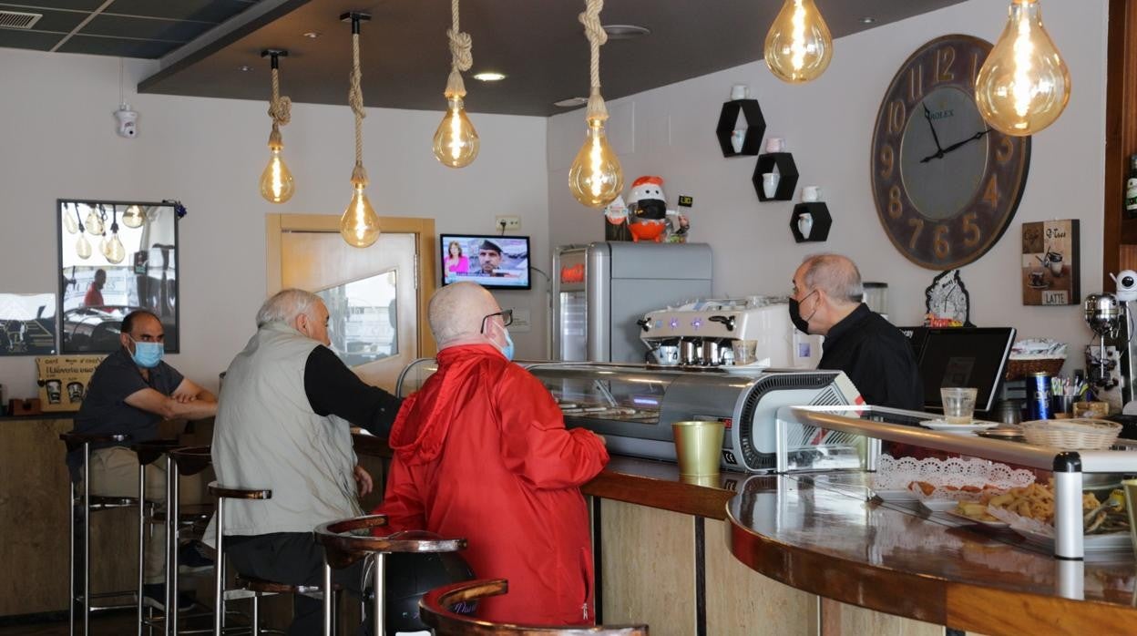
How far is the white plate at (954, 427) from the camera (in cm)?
239.8
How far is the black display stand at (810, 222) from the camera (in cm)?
601.2
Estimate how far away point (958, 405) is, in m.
2.504
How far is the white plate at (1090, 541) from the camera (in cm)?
195.0
